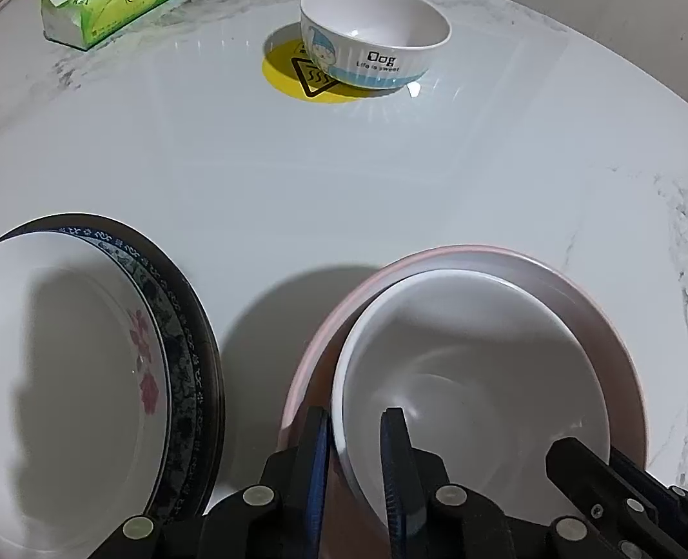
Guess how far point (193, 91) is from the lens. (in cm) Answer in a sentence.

Measured from the camera, point (193, 91) is 26.7 cm away.

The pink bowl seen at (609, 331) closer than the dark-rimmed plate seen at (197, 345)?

Yes.

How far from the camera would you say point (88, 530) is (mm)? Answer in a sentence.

The distance between the lens and point (88, 530) is 134 mm.

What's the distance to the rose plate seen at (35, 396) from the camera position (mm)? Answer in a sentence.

Looking through the camera, the rose plate seen at (35, 396) is about 158 mm away.

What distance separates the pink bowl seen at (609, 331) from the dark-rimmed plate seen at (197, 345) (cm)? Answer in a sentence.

A string stretched from the pink bowl seen at (609, 331) to the dark-rimmed plate seen at (197, 345) would measure 17.9 cm.

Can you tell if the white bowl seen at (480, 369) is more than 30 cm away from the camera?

No.

